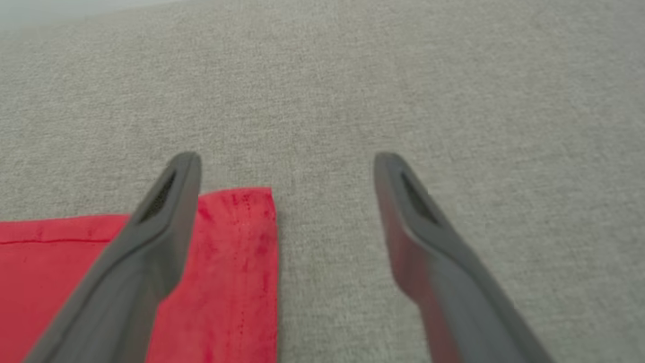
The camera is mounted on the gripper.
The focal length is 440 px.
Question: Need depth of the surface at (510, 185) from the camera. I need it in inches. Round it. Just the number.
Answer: 8

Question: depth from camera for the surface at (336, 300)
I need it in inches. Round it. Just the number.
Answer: 7

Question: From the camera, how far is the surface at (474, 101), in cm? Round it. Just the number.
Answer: 24

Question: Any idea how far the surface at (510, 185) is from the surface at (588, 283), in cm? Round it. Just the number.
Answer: 5

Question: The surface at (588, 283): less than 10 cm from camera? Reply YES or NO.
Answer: NO.

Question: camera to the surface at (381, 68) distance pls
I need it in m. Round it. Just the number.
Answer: 0.26

